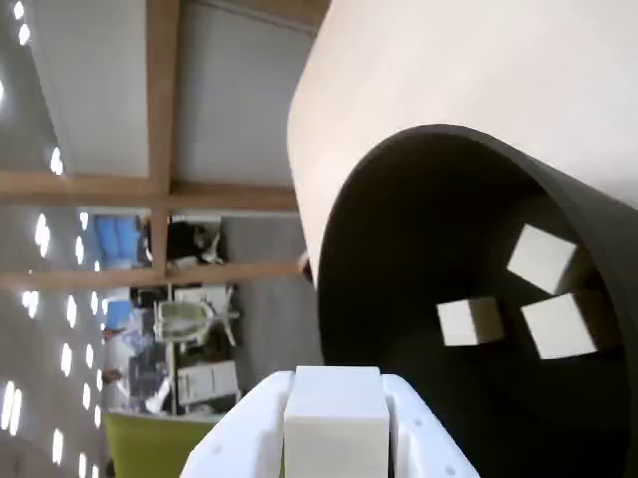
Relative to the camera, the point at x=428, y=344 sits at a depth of 19.4 centimeters.
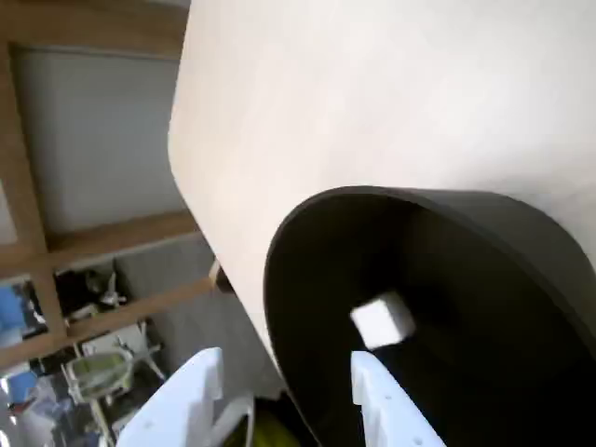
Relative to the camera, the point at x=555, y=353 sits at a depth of 15.8 centimeters.
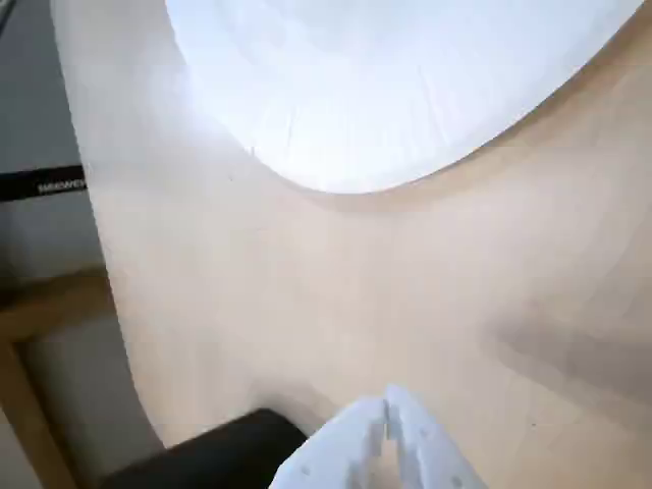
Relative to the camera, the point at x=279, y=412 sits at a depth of 22.3 centimeters.
